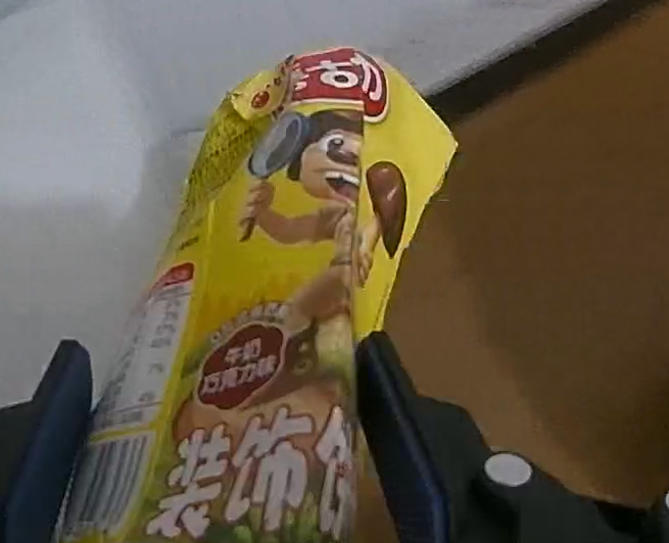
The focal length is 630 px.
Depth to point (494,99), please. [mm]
1092mm

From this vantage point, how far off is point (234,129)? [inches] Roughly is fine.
6in

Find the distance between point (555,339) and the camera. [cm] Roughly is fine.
84cm

